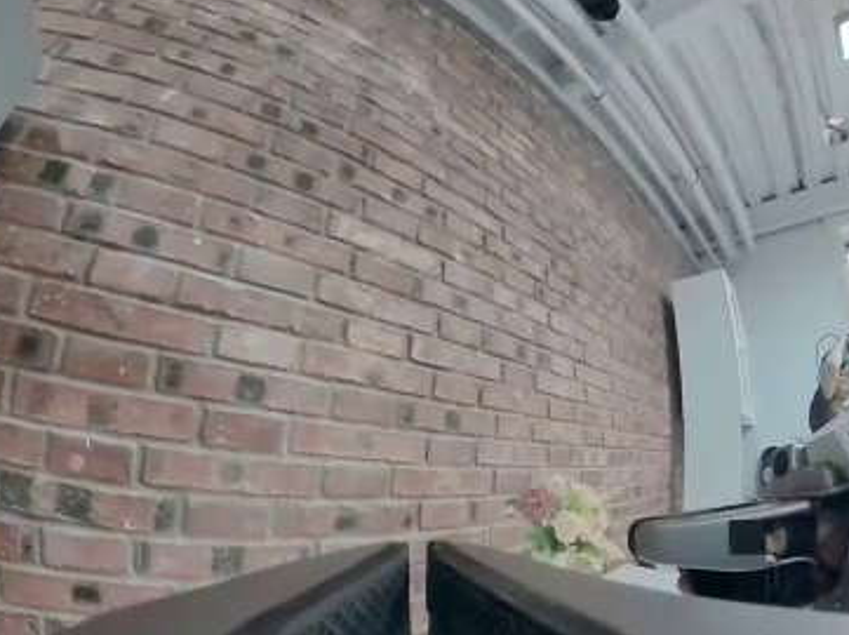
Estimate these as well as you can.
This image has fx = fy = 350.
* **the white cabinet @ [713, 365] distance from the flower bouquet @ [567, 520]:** 144.3 centimeters
